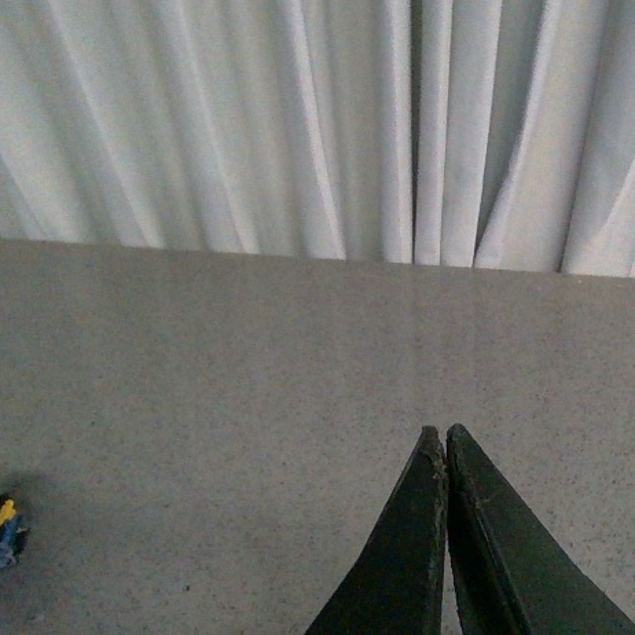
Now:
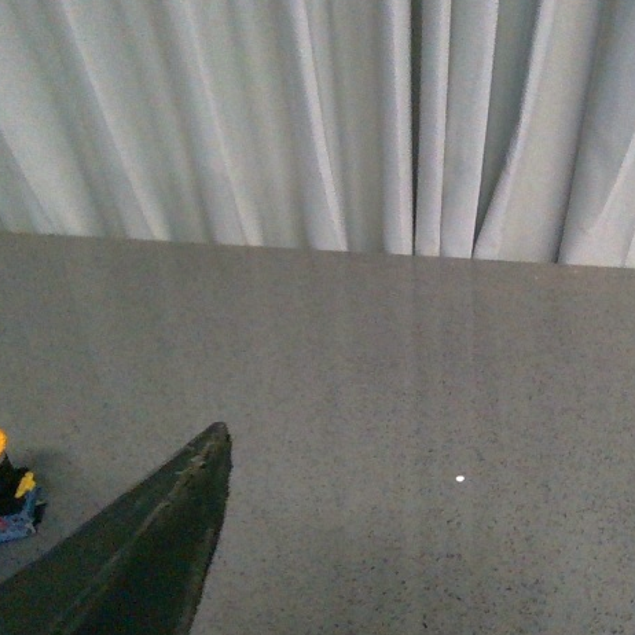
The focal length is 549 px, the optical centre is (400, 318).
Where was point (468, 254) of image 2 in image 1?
[469, 263]
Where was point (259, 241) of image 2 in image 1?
[255, 248]
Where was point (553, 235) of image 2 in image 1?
[556, 244]
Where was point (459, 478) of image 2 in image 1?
hidden
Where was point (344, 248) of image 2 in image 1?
[342, 256]
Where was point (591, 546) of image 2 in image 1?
[599, 579]
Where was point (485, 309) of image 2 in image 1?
[487, 322]
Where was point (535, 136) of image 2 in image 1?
[538, 144]
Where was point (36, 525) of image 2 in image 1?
[17, 555]
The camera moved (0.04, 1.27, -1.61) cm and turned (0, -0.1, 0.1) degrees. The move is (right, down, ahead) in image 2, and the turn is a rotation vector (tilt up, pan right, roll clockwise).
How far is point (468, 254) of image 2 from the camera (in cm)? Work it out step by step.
Match in image 1: (469, 263)
Lens distortion: small
Without the rotation = (469, 263) rotated by (0, 0.1, -0.1) degrees = (470, 263)
Shift in y = 263 - 254 = 9 px, too small to triangulate
Estimated depth ≈ 66.3 cm
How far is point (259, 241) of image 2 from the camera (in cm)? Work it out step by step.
Match in image 1: (255, 248)
Lens distortion: small
Without the rotation = (255, 248) rotated by (0, 0.1, -0.1) degrees = (256, 248)
Shift in y = 248 - 241 = 7 px, too small to triangulate
Estimated depth ≈ 73.5 cm
